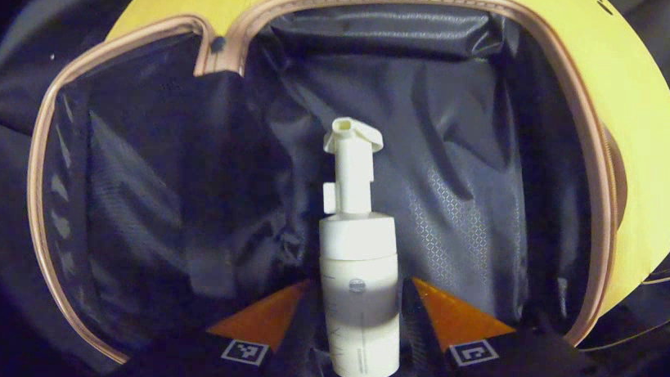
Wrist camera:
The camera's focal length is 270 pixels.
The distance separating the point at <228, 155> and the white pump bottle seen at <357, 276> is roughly 0.096m.
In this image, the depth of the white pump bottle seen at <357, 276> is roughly 0.118m.
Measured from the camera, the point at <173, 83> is 0.145m away.
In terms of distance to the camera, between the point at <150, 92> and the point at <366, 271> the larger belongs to the point at <150, 92>.
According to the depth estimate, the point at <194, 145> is 0.136m from the camera.
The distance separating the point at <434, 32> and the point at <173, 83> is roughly 0.190m.
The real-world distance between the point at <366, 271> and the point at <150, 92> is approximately 0.199m.
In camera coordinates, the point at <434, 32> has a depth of 0.143m.
